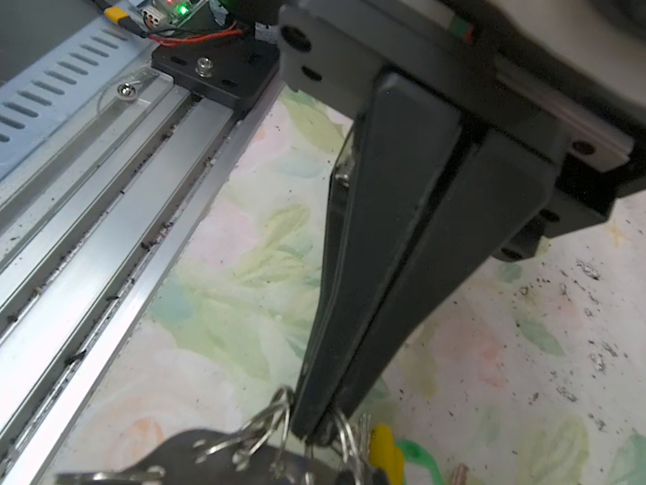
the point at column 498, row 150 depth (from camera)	100 millimetres.
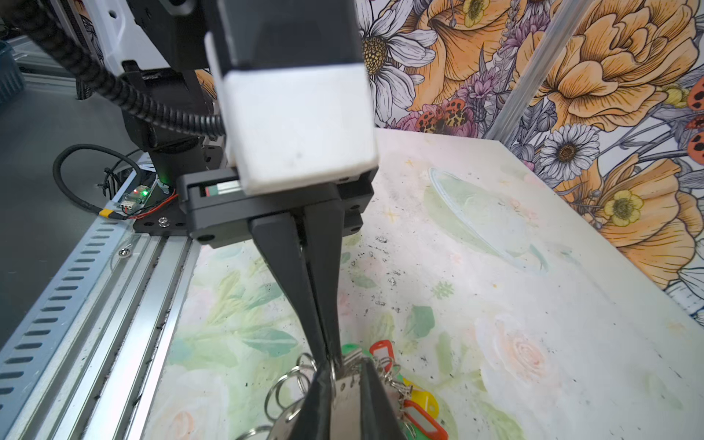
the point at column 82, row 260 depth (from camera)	275 millimetres.
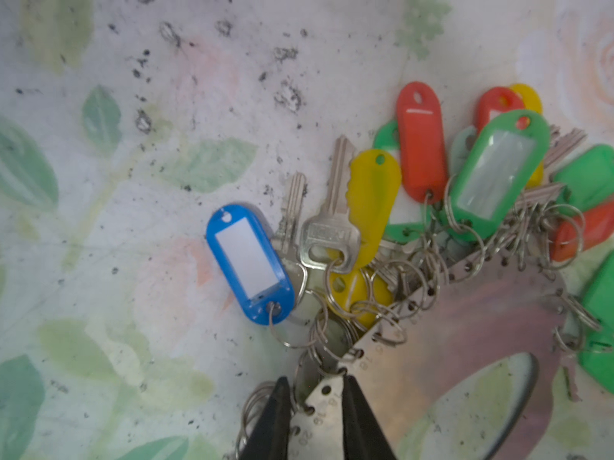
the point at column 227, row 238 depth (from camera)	103 millimetres.
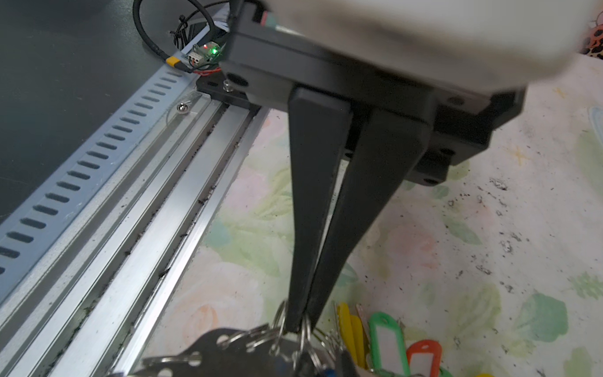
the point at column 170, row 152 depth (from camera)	274 millimetres.
